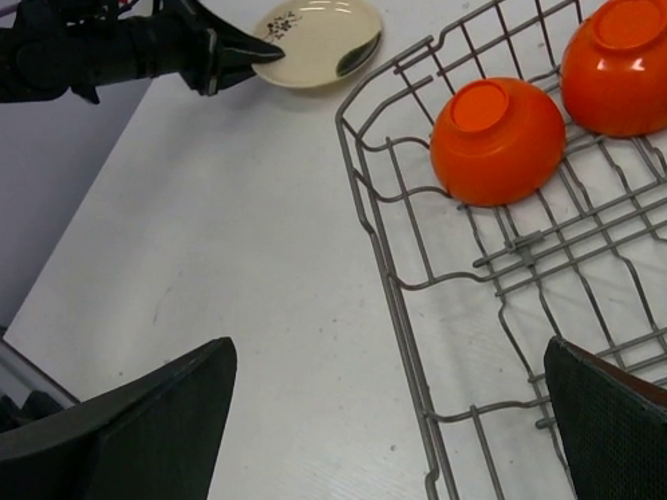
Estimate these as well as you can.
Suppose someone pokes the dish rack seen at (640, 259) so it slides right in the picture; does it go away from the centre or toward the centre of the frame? away from the centre
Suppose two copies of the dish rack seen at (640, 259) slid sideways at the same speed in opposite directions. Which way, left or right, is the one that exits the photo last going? left
